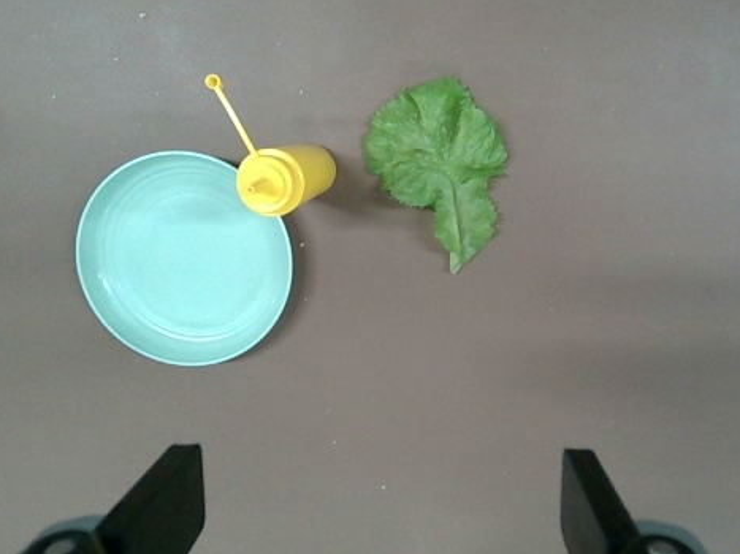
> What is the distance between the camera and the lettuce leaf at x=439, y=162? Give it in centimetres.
approx. 53.5 cm
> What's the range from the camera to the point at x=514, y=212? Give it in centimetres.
approx. 54.9 cm
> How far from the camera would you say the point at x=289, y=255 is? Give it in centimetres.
approx. 56.1 cm
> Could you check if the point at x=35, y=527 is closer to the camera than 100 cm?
yes
